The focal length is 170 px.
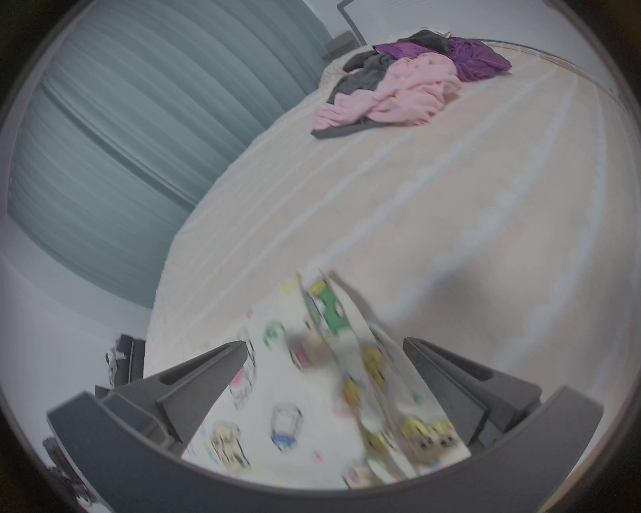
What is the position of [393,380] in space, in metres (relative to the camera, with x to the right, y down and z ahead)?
(0.043, 0.073, 0.084)

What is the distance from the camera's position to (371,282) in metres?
0.135

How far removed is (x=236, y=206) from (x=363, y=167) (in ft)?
1.139

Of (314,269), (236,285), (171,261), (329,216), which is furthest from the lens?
(171,261)

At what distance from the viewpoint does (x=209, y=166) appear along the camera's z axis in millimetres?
1077

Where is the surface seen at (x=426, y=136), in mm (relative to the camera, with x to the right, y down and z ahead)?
(133, -151, 168)

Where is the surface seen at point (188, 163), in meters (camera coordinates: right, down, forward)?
(-0.976, -0.694, 0.987)

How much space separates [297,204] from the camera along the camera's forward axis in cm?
24.6

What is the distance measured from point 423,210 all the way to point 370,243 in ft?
0.183

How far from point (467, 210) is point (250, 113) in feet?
4.724

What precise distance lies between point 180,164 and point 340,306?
1.529m

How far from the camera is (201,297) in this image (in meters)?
0.307

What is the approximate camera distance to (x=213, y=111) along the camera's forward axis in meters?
0.847

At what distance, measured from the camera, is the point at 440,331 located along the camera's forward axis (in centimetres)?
9.2

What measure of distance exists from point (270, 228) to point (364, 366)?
22.6 cm

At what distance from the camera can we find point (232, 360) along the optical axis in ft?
0.244

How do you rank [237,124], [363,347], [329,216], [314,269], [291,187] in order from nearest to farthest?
[363,347], [314,269], [329,216], [291,187], [237,124]

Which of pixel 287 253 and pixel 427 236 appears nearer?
pixel 427 236

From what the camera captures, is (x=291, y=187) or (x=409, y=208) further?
(x=291, y=187)

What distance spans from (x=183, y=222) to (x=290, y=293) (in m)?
1.630

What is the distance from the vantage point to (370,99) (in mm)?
212

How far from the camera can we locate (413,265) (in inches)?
4.79

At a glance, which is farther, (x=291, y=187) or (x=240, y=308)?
(x=291, y=187)
